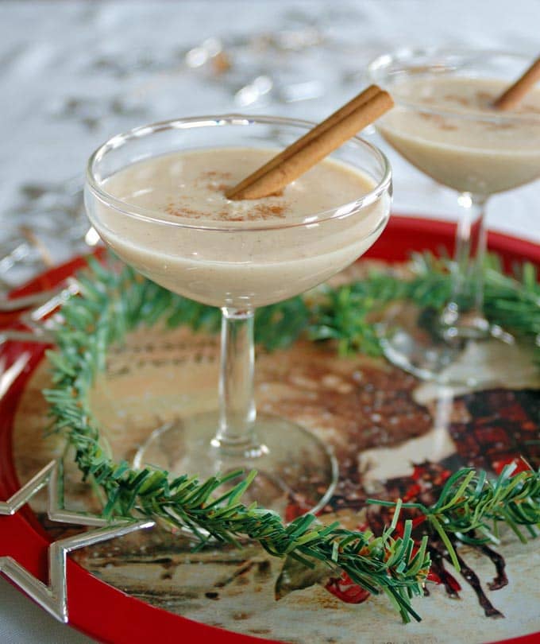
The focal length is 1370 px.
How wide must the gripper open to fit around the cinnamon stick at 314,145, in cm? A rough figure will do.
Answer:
Approximately 1cm
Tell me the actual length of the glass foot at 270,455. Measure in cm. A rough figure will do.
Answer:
Approximately 6cm
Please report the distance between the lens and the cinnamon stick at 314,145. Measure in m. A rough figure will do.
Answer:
Approximately 0.42m
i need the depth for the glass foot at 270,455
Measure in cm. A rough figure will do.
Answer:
Approximately 46cm
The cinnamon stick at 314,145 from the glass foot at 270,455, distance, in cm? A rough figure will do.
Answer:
Approximately 11cm
